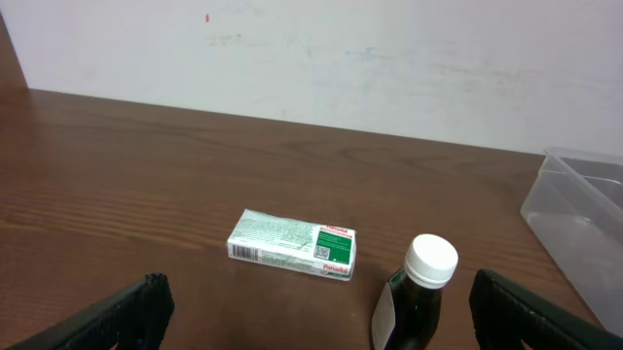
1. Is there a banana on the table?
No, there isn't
2. Estimate the left/right move needed to align the gripper with the white-and-green box near (292, 243). No need to be exact. Don't use digits.
Left by twenty-one millimetres
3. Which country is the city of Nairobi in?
Nairobi is in Kenya.
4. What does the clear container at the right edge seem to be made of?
Clear plastic
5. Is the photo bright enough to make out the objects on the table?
Yes, it's clearly lit
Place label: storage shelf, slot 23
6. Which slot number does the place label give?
The place label gives slot 23.
7. I need the distance between the fingertips and the white cap near (431, 260). No need to be exact. Don't use digits.
One hundred twenty-four millimetres
8. What is the projected distance from the fingertips to the white-and-green box near (292, 243) along the approach direction? No need to be exact. Don't use digits.
One hundred seventy-four millimetres
